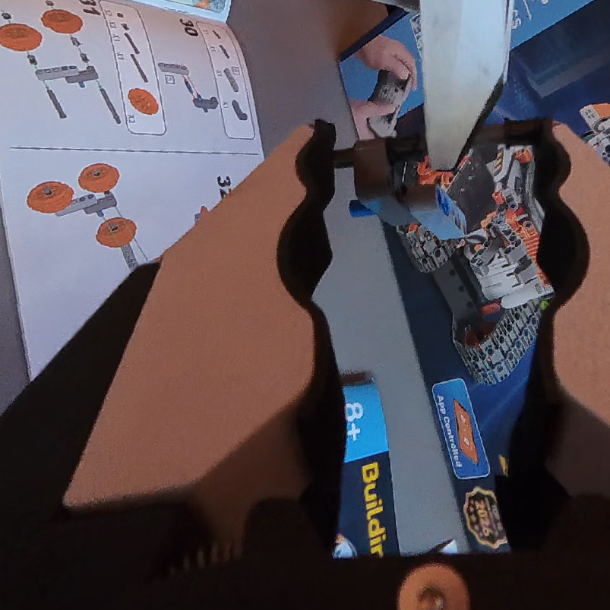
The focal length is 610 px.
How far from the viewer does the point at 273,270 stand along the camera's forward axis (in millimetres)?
94

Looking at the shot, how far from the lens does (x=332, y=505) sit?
310 mm

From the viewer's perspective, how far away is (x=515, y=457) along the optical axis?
0.328m

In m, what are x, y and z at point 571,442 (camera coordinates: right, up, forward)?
(0.031, -0.016, 0.070)

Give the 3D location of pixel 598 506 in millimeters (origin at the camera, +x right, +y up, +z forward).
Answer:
(29, -20, 61)

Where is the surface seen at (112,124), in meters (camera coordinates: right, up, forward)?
(-0.082, 0.082, 0.285)

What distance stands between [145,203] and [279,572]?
0.818ft

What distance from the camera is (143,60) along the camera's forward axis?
0.298 meters

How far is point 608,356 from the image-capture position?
2.87 inches

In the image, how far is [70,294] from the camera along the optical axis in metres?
0.264

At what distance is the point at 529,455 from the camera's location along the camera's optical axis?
0.320m

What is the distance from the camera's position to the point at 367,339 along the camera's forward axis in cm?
35.5

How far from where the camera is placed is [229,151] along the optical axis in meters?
0.322
